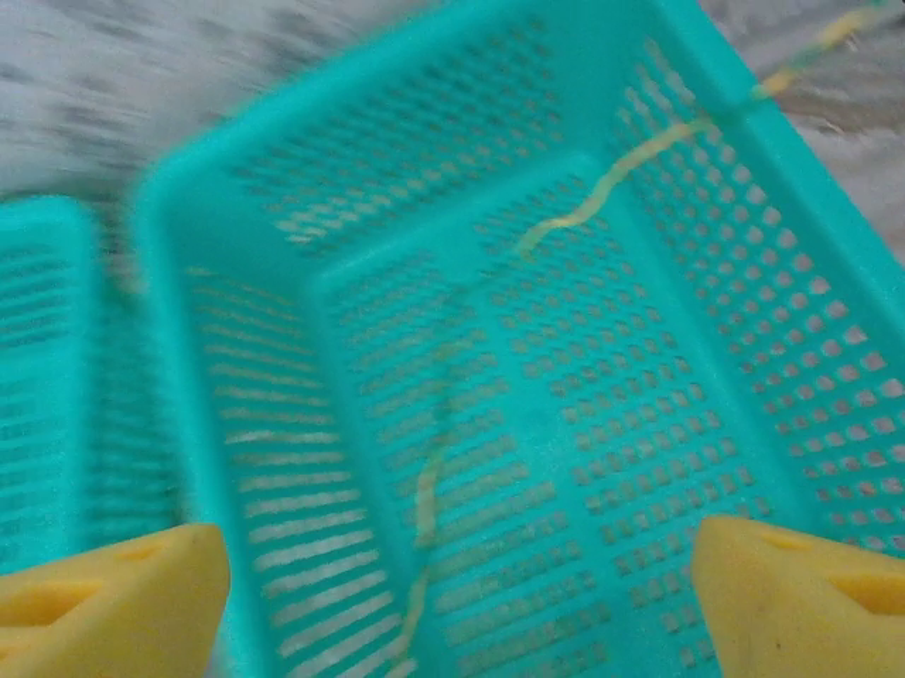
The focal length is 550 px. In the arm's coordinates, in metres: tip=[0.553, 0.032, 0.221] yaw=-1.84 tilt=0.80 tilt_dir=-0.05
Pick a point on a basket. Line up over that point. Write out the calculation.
Basket: pixel (820, 367)
Where the gripper would land: (543, 534)
Gap right in the picture ≈ 0.117 m
Gap up in the picture ≈ 0.060 m
Picture right, in the arm's axes = (cos(yaw), sin(yaw)) = (cos(-1.84), sin(-1.84)) = (-0.266, -0.964)
Picture up, in the arm's axes = (-sin(yaw), cos(yaw)) = (0.964, -0.266)
Move = gap right × picture right + gap up × picture up = 0.117 × (-0.266, -0.964) + 0.060 × (0.964, -0.266) = (0.027, -0.129) m
Target = tip + move = (0.553, 0.032) + (0.027, -0.129) = (0.580, -0.097) m
Length of the move = √(0.027² + (-0.129)²) = 0.132 m
Already lined up (within 0.02 m)? 0.132 ≥ 0.02, so no
